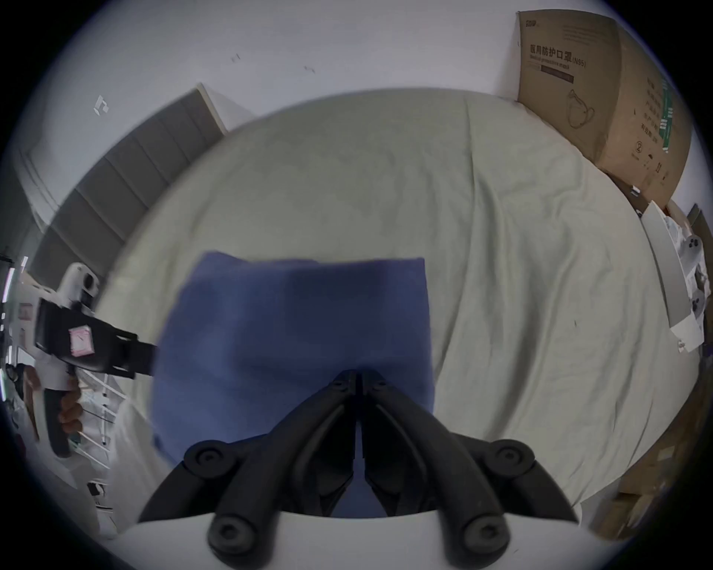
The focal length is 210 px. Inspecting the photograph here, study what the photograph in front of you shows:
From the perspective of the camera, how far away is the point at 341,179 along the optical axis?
26.5cm

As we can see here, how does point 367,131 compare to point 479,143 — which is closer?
point 479,143

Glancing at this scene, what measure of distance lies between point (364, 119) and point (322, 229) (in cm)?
38.0

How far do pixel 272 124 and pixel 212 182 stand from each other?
1.213 ft

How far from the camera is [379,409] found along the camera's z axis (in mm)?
74

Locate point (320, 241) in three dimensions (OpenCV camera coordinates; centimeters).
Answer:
(-3.7, -4.5, 21.2)

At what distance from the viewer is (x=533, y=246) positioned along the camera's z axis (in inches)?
6.39

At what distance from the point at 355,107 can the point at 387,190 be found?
476 millimetres

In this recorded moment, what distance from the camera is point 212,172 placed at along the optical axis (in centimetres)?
43.5

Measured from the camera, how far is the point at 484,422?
10.6 centimetres

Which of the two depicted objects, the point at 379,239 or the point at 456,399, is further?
the point at 379,239

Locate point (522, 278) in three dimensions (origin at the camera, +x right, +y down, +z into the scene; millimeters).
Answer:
(148, -6, 150)

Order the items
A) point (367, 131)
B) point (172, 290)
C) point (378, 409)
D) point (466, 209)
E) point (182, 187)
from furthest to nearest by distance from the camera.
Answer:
1. point (182, 187)
2. point (367, 131)
3. point (172, 290)
4. point (466, 209)
5. point (378, 409)

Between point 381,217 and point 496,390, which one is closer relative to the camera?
point 496,390

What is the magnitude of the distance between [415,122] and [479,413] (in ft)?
1.611

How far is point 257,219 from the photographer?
0.256 metres

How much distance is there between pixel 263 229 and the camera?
0.241 m

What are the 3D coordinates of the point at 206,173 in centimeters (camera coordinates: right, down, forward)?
(-43.4, -32.5, 45.4)

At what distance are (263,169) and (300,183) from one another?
0.139m

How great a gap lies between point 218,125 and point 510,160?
131.5 cm

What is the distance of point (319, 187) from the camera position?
0.264m

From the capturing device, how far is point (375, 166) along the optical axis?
0.884 feet

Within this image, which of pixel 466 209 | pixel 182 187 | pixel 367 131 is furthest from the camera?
pixel 182 187
